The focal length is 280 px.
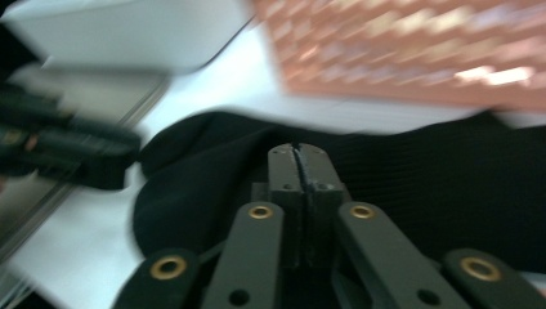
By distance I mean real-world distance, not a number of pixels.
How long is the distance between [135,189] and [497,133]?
0.678ft

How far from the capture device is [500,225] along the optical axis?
0.09 m

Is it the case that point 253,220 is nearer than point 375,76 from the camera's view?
Yes

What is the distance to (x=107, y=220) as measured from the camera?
0.18 m

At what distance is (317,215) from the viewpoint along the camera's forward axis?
76 millimetres

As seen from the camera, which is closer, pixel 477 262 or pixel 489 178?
pixel 477 262

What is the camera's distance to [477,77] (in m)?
0.14

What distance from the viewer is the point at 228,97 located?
0.773 feet

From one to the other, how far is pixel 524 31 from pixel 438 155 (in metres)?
0.07

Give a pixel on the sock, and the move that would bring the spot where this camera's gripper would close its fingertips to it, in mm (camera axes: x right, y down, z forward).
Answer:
(417, 169), offset (49, -1, -1)

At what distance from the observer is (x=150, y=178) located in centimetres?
17.8

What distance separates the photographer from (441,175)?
4.10 inches

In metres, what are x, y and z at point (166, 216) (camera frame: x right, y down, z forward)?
(-0.050, 0.030, 0.133)

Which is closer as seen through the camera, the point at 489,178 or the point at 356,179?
the point at 489,178

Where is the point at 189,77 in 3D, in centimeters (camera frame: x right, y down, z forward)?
(-8.2, -7.6, 27.7)

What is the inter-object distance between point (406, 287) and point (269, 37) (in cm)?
16.5

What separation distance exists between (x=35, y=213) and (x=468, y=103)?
29.0 centimetres

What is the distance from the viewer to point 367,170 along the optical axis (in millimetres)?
123
